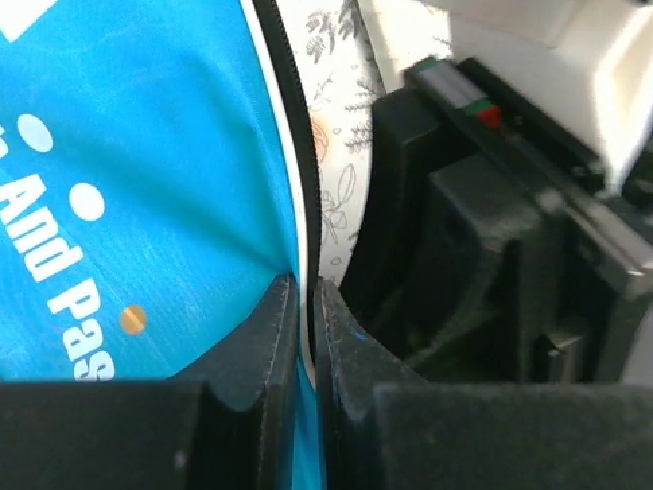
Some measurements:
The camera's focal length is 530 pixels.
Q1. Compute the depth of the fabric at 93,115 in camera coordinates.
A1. 153 millimeters

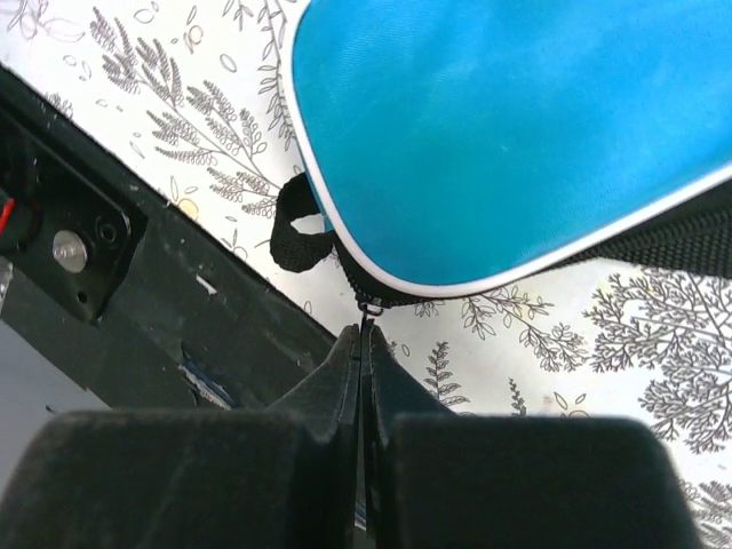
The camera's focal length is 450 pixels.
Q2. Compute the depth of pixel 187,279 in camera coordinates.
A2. 203 millimeters

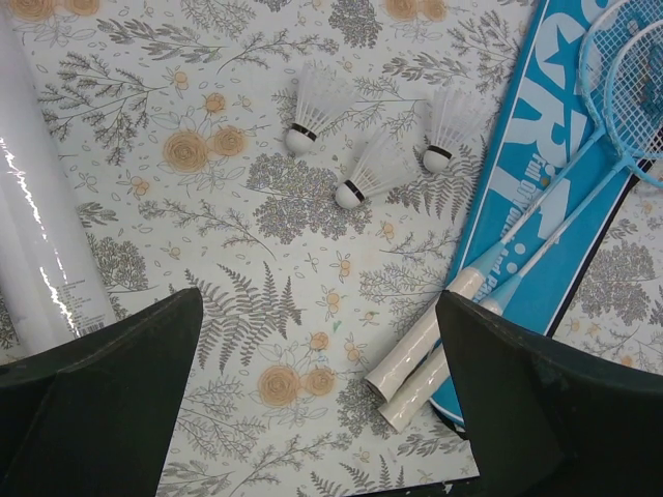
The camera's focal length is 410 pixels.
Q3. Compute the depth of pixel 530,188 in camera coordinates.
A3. 461 millimeters

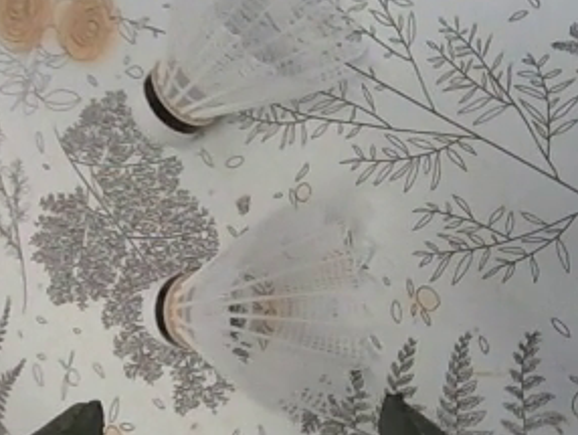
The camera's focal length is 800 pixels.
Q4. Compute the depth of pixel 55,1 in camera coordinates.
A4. 337 millimeters

